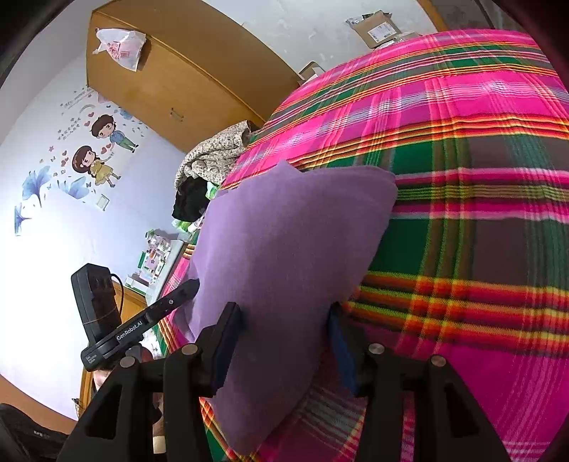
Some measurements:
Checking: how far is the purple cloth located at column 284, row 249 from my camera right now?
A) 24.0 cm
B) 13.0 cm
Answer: B) 13.0 cm
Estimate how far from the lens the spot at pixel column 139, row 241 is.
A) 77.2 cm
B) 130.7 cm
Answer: B) 130.7 cm
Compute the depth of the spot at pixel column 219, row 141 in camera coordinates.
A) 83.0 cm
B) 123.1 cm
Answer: A) 83.0 cm
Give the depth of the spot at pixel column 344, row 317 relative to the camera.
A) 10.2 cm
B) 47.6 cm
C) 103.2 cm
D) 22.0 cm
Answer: A) 10.2 cm
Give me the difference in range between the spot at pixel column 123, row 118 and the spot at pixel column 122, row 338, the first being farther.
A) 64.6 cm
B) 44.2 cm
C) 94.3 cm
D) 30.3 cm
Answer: C) 94.3 cm
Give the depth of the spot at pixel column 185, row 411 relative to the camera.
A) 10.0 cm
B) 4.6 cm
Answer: B) 4.6 cm
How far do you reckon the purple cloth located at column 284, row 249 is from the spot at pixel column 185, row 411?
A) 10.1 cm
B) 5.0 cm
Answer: A) 10.1 cm
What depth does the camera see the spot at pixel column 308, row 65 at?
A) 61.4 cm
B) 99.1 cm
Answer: B) 99.1 cm
